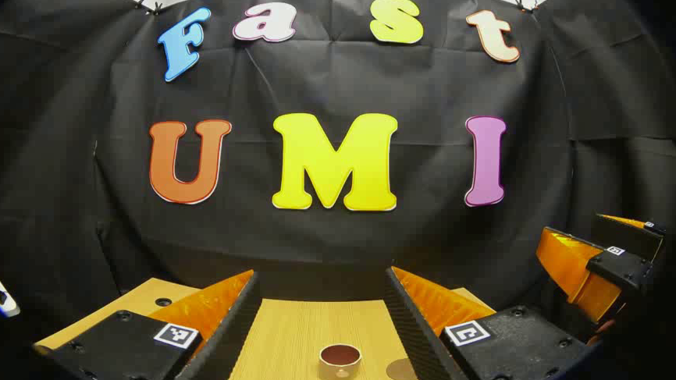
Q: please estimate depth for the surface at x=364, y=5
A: Its depth is about 65 centimeters.
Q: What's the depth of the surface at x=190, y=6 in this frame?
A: Roughly 60 centimeters from the viewpoint.
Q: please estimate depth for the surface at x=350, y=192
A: Estimated at 69 centimeters.
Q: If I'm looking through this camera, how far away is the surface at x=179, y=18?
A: It's roughly 60 centimeters from the lens.
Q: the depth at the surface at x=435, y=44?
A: About 69 centimeters from the camera.
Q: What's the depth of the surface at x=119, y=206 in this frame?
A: Roughly 63 centimeters.
